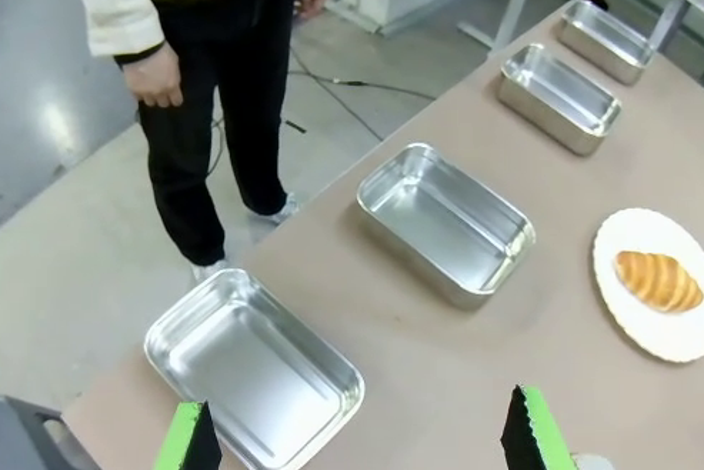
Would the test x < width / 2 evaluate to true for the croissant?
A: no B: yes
A: no
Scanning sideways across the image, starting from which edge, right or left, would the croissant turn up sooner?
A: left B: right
B: right
